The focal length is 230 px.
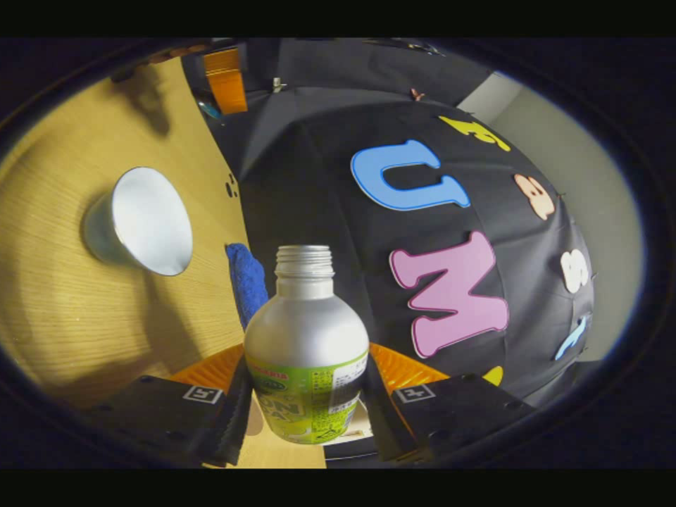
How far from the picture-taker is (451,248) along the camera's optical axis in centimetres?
54.4

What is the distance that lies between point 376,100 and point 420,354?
86.7 centimetres

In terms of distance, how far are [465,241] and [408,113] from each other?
492 mm

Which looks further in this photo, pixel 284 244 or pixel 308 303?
pixel 284 244

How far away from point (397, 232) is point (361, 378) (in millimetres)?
490

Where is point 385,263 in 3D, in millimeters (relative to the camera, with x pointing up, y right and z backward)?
(-26, 119, -547)

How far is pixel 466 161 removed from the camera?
555mm

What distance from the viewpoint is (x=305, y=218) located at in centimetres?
57.7

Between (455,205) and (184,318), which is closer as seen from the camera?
(184,318)

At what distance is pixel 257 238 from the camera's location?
582 millimetres

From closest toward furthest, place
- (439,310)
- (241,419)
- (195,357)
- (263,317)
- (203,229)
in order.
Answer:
(241,419) < (263,317) < (195,357) < (203,229) < (439,310)

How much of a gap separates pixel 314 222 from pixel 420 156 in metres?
0.374

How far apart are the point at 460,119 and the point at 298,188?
65.9 centimetres

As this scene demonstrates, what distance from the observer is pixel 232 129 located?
49.1 cm

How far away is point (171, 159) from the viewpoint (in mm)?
220

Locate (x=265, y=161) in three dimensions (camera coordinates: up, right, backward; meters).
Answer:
(0.308, -0.203, -0.577)

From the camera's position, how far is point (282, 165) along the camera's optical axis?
0.575m

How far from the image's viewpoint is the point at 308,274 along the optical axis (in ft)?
0.346

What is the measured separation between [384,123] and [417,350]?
73.1cm

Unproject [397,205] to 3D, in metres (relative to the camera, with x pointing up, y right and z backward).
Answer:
(0.141, 0.157, -0.557)

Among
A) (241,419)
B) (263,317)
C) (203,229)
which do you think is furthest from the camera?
(203,229)

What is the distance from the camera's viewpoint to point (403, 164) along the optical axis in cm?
55.1

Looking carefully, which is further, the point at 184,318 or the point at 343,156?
the point at 343,156
